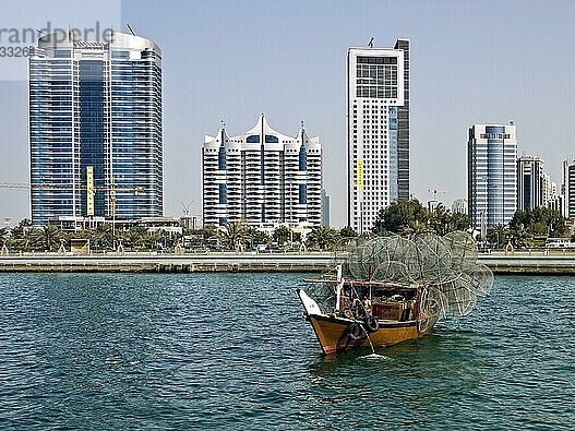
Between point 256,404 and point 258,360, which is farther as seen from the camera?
point 258,360

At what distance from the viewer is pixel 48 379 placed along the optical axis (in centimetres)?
3508

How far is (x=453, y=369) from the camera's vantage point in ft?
123

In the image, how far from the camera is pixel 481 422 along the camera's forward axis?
28.3m

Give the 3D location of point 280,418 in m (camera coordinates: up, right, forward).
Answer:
(-7.17, -0.23, 28.76)

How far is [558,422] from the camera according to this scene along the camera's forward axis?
2814 cm

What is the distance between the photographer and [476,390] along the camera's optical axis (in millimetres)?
33161

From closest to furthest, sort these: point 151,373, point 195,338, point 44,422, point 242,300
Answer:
1. point 44,422
2. point 151,373
3. point 195,338
4. point 242,300

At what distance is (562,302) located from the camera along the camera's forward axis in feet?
212

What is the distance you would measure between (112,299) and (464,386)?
136 feet

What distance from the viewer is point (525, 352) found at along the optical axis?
136 feet

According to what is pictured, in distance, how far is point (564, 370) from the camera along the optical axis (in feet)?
121

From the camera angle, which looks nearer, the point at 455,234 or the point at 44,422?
the point at 44,422

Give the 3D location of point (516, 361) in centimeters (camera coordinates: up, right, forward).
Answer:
(-701, 1098, 3908)

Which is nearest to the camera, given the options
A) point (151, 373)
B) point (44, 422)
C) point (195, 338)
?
point (44, 422)

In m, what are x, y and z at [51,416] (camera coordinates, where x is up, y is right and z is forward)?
(-7.17, -8.41, 29.02)

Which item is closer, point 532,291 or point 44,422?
point 44,422

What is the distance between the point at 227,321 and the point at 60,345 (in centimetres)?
1255

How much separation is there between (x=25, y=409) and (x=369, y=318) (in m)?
17.5

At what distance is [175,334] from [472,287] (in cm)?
1813

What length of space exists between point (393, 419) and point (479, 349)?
50.4 ft

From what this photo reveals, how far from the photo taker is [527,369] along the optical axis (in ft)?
121

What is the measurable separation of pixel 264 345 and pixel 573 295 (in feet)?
126
